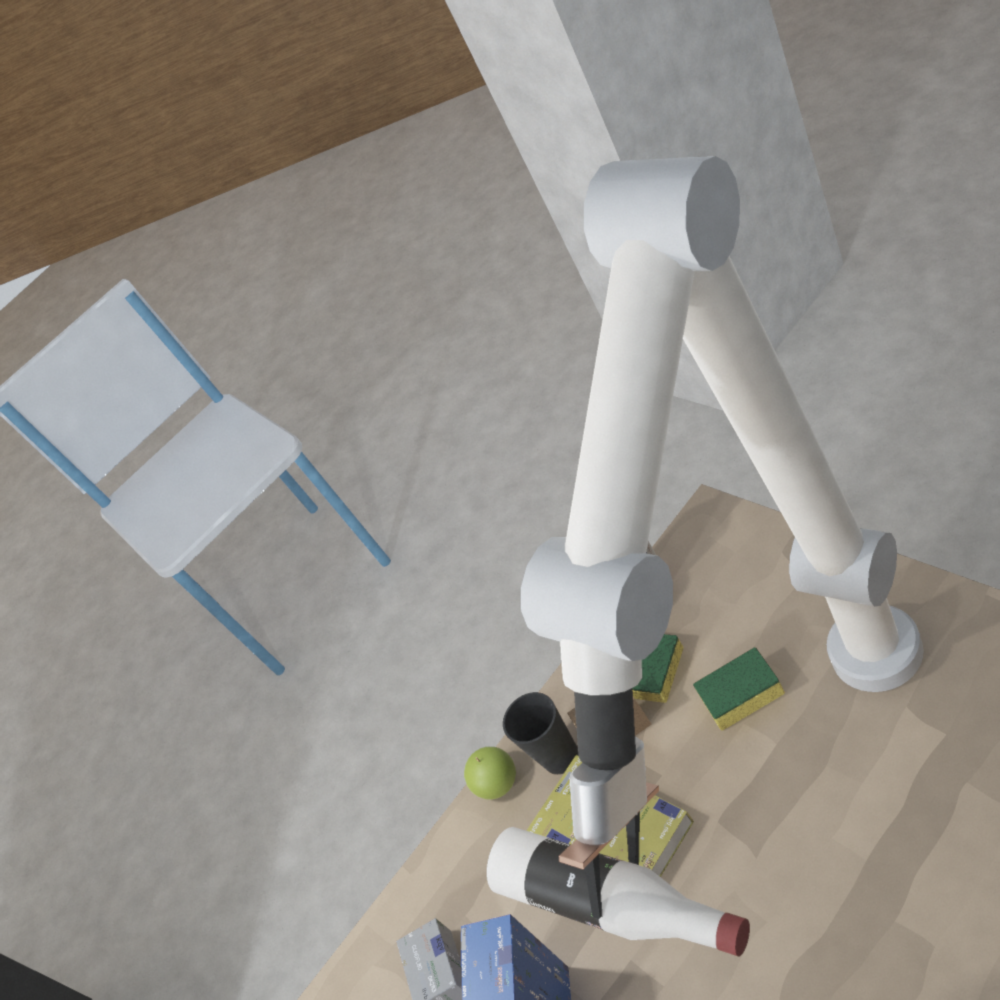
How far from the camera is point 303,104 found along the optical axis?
453.4 cm

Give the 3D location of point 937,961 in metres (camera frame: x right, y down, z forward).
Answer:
(0.444, 0.468, 1.140)

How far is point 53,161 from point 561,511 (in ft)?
10.644

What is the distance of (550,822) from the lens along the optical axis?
1400 mm

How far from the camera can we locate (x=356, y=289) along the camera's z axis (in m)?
3.851

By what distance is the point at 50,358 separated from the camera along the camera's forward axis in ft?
8.423

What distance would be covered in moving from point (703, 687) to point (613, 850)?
0.233 meters

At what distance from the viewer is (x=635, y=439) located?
2.793 feet

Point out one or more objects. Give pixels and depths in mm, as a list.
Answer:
- cup (532,724): 1473 mm
- bottle (622,894): 935 mm

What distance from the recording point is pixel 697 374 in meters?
2.670

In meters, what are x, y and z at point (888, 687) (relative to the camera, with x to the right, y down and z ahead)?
(0.464, 0.224, 1.342)

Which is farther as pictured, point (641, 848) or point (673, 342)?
point (641, 848)

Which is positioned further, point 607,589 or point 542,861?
point 542,861

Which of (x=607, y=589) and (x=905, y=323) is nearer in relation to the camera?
(x=607, y=589)

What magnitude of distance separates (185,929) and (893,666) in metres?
1.746

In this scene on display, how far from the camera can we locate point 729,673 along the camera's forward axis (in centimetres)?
141.8

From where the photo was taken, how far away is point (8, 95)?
179.73 inches

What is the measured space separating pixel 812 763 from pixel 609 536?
624 millimetres
